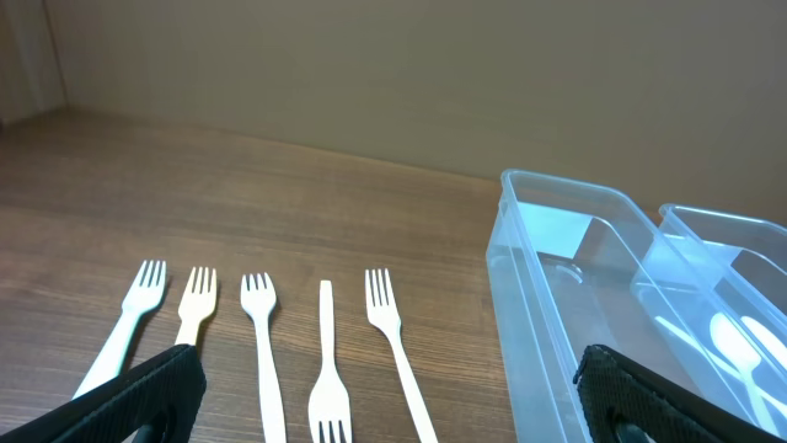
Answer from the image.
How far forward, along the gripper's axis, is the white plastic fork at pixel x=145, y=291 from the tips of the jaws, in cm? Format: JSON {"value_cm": 19.0}
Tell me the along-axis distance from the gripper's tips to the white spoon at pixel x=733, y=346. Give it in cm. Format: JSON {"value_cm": 14.2}
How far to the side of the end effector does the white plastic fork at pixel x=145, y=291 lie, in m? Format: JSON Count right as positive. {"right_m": -0.200}
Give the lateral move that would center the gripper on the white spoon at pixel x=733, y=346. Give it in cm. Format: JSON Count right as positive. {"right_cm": 24.0}
